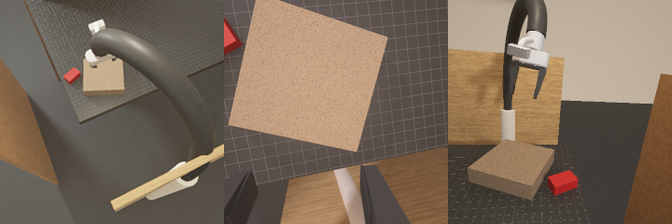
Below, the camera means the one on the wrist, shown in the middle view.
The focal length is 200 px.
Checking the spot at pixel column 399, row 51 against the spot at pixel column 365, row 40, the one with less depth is the spot at pixel column 365, row 40.
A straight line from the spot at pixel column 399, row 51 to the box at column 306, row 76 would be 16.5 cm long.
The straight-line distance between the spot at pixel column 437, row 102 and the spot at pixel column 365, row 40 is 17.8 cm.
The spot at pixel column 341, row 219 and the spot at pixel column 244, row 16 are 71.9 cm apart.
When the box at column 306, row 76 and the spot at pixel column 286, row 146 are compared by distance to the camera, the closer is the box at column 306, row 76.
